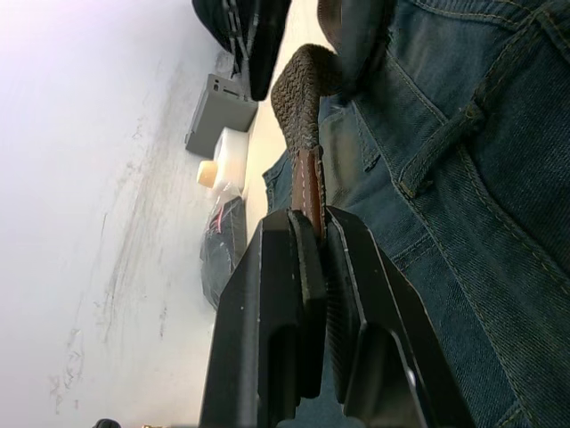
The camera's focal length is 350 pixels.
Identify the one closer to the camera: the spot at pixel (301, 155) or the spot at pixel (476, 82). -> spot at pixel (301, 155)
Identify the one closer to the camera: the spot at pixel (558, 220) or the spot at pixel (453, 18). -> spot at pixel (558, 220)
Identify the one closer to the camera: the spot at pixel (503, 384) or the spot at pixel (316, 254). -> spot at pixel (316, 254)
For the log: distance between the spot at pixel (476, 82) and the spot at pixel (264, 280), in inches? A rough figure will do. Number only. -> 6
